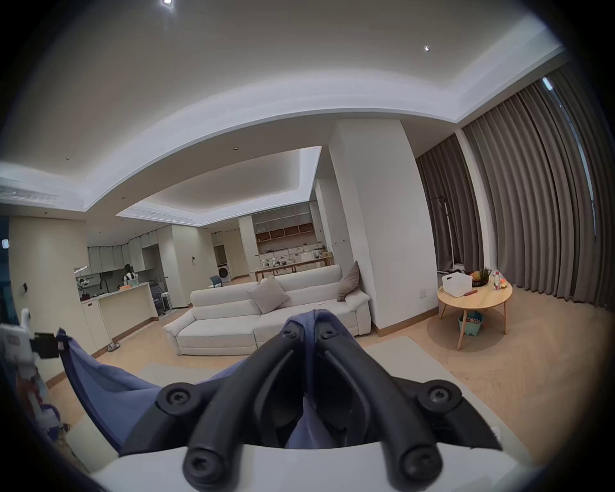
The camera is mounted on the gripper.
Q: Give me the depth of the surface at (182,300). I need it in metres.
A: About 4.207 metres.
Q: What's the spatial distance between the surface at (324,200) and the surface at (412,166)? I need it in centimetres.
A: About 218.5 centimetres.
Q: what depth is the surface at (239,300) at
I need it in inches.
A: About 94.2 inches.
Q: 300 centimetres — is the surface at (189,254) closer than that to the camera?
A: Nope.
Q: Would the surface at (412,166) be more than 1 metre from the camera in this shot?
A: Yep.
